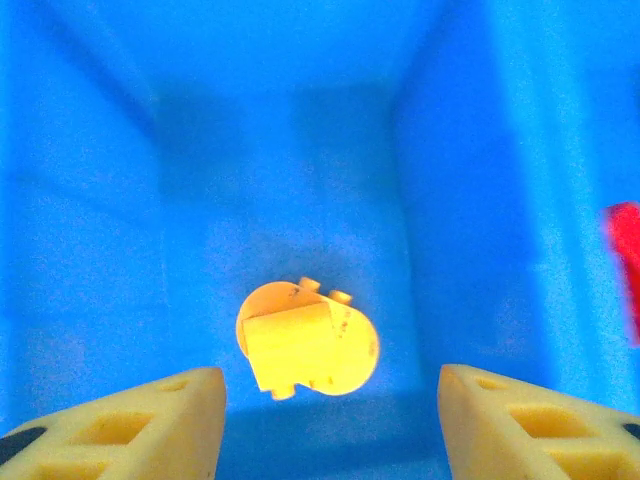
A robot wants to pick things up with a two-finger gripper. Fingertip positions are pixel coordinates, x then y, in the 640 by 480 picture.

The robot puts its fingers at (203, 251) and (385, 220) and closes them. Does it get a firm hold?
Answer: No

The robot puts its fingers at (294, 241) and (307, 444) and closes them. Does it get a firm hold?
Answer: Yes

